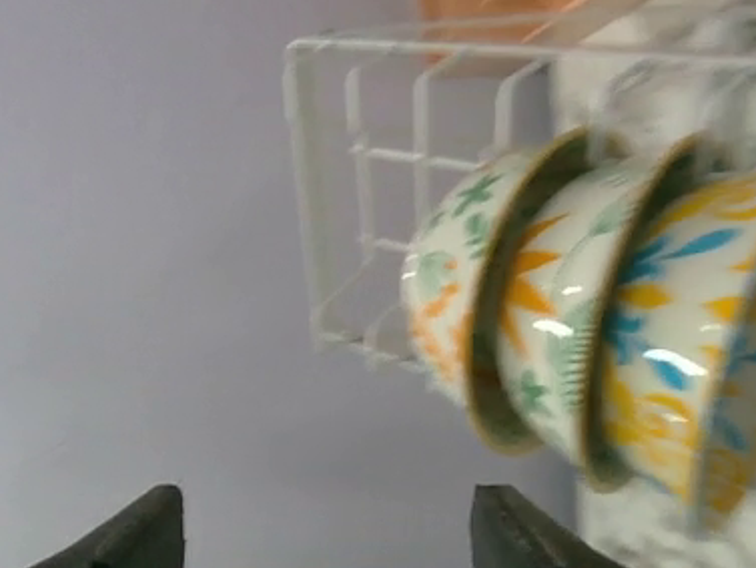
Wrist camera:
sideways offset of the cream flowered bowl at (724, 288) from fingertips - 0.099 metres to the right
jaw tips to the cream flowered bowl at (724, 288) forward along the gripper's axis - 0.066 metres
